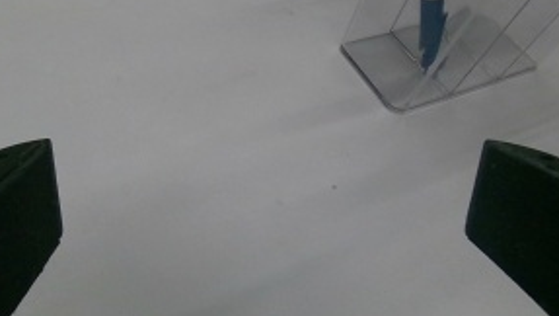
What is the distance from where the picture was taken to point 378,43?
0.792 feet

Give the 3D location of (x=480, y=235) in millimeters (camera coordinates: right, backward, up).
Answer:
(43, -97, -17)

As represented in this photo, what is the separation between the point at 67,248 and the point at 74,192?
26 mm

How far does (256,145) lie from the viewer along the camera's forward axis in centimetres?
21.0

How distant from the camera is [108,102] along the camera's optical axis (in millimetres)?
205

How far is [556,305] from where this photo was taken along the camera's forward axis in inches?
3.15

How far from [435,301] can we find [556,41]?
18.4 cm

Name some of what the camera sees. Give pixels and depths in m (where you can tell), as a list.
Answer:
- clear plastic holder (495, 34)
- pen (431, 4): 0.202 m

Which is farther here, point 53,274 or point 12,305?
point 53,274

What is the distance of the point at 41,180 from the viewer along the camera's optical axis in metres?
0.079

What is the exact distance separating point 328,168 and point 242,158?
0.043m

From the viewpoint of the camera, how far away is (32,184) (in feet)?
0.250

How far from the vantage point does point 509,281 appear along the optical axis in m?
0.199

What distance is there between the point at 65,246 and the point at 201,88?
10.5 centimetres

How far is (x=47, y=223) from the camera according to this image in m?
0.082

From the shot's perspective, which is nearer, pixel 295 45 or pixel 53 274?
pixel 53 274

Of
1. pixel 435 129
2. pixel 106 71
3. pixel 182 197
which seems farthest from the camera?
pixel 435 129

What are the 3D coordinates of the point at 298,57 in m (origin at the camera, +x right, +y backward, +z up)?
(0.011, -0.254, 0.060)
